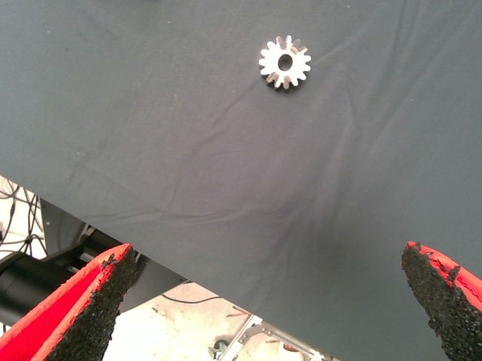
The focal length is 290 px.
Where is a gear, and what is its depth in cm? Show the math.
Position in the image: (285, 59)
Opposite edges: (266, 76), (304, 46)
Size in the image = √((304 − 266)² + (76 − 46)²) = 48 px
Actual size ≈ 4.8 cm
Depth = focal length × actual size / size in the image = 290 × 4.8 / 48 = 29.0 cm
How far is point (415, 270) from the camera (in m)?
0.093
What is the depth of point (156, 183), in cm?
35.2
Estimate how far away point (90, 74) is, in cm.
32.5
